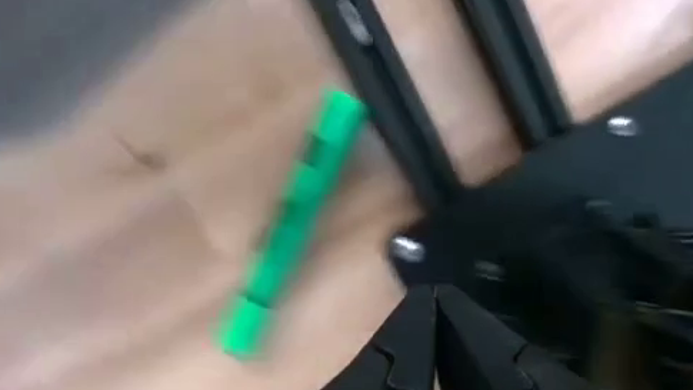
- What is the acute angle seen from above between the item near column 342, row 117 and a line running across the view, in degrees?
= 64
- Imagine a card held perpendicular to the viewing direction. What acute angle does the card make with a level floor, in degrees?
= 9
